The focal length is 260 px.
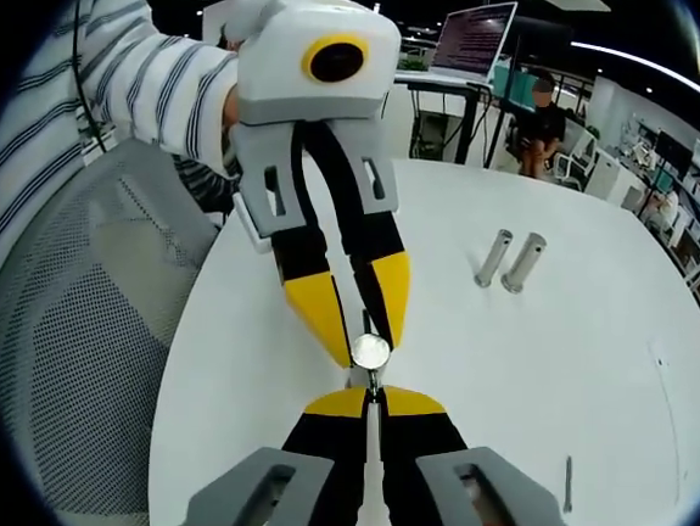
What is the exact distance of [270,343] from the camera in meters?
0.190

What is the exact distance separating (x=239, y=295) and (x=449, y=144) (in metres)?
2.320

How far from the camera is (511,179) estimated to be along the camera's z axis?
0.449 m

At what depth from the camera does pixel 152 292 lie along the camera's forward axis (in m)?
0.202

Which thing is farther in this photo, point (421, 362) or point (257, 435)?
point (421, 362)

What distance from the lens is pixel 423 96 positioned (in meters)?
1.539

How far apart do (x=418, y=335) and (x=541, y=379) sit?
0.399 ft

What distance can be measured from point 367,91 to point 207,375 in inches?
8.55

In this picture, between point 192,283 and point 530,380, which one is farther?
point 192,283

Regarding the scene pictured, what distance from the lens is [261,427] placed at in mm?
141

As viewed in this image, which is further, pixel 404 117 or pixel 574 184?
pixel 574 184

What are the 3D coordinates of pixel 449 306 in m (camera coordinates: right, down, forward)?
(0.090, 0.039, 0.219)

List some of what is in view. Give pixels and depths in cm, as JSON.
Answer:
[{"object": "metal pin", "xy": [369, 352], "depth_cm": 11.9}]

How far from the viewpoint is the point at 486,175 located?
44.4 cm

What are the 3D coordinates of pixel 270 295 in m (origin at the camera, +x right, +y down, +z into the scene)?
(-0.072, 0.029, 0.225)

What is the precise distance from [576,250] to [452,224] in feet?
0.745

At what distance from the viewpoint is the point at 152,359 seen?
0.586 ft

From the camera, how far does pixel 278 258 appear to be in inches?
4.27
